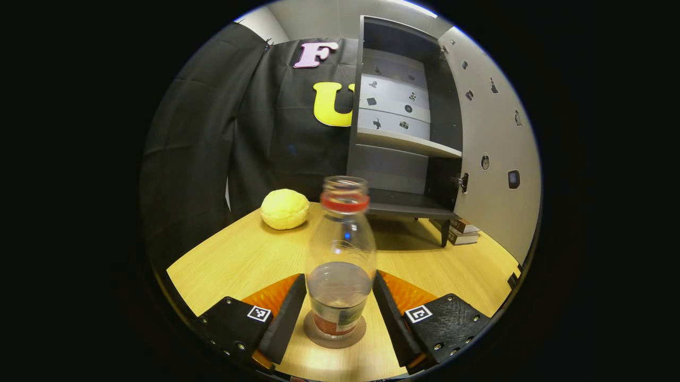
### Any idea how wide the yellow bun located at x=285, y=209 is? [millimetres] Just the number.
149

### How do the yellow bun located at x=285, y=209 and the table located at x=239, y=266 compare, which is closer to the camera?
table

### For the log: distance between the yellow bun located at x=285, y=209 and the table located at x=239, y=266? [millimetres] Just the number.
230

